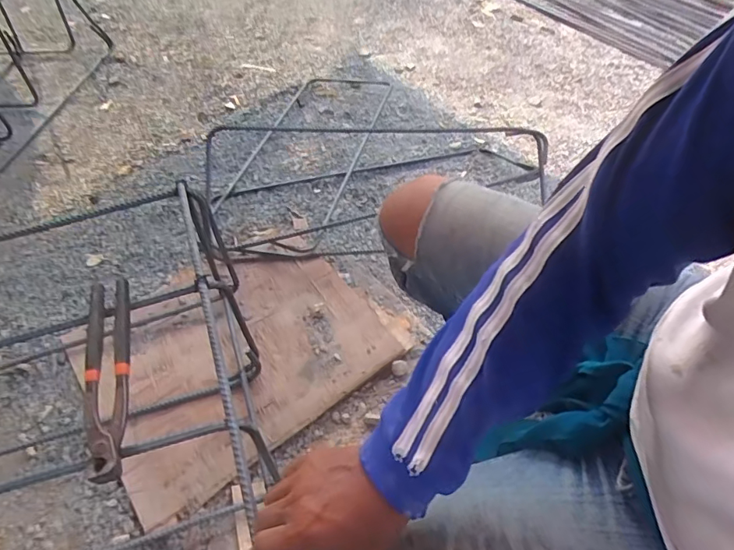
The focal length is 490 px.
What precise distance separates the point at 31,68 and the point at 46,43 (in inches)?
5.00

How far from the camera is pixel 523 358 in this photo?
321mm

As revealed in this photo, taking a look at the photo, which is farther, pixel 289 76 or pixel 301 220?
pixel 289 76

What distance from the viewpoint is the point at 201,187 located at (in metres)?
1.117

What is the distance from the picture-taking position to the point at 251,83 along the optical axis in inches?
54.60

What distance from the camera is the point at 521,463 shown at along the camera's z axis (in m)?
0.451

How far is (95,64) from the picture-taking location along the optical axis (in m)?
1.350

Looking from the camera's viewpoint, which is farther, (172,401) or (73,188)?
(73,188)

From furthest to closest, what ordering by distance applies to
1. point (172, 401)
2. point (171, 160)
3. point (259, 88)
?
point (259, 88) → point (171, 160) → point (172, 401)

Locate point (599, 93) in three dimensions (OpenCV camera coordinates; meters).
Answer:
(0.706, -0.552, 1.477)

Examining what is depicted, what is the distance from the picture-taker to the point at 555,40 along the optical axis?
1.720m

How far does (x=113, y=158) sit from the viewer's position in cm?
113.9

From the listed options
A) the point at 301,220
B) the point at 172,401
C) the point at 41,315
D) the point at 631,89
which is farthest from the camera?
the point at 631,89

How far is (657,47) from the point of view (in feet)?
5.470

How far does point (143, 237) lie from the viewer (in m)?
0.989

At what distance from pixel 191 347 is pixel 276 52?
1.057m

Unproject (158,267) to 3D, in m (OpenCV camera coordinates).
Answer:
(-0.403, -0.014, 0.941)

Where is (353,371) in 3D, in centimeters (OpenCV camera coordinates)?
(-2.2, 16.0, 80.2)

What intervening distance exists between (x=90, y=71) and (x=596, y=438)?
149.4 cm

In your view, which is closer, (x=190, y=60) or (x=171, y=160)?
(x=171, y=160)

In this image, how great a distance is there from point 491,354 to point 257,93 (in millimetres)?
1241

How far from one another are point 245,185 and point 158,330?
413mm

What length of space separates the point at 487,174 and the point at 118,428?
0.993 metres
